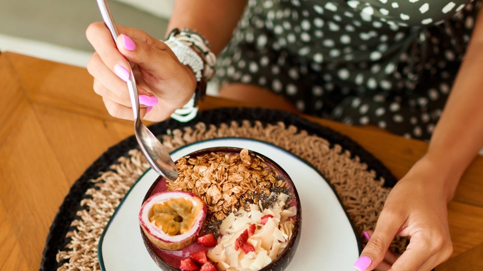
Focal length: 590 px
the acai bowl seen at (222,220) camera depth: 48.5 cm
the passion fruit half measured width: 5.4 cm
